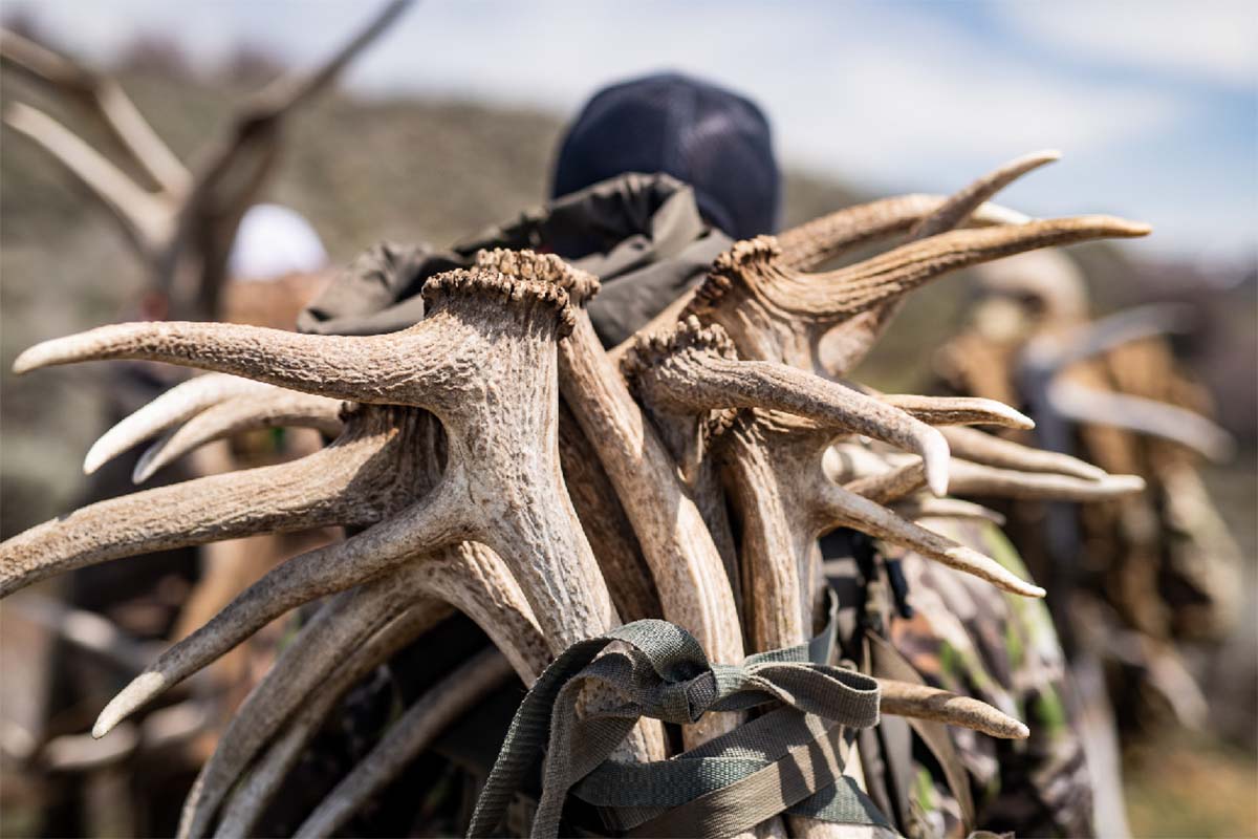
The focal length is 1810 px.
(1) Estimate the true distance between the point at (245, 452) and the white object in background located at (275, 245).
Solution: About 0.65 metres.
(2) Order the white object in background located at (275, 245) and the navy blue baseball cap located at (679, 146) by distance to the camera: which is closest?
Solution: The navy blue baseball cap.
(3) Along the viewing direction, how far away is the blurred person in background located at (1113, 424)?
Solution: About 3.16 metres.
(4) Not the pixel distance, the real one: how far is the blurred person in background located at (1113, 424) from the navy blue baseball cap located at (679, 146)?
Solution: About 1.82 metres.
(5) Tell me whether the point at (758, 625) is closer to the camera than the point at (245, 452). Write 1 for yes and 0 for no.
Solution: 1
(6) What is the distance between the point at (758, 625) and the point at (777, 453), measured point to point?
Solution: About 0.11 metres.
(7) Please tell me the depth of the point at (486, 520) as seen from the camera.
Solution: About 1.16 metres.
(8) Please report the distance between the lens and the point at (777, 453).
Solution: About 1.19 metres.
